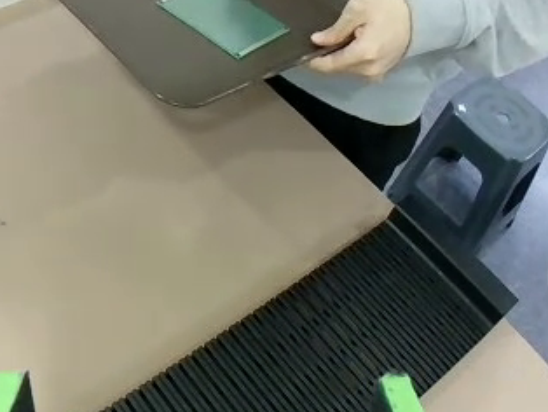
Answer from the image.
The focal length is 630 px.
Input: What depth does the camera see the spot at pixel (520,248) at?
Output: Around 185 centimetres
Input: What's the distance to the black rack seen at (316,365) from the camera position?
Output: Around 62 centimetres
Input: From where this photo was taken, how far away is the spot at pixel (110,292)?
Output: Around 65 centimetres
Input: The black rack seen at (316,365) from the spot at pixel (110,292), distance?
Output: Around 23 centimetres
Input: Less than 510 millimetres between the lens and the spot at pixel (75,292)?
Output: No
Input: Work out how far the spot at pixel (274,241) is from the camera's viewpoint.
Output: Around 72 centimetres
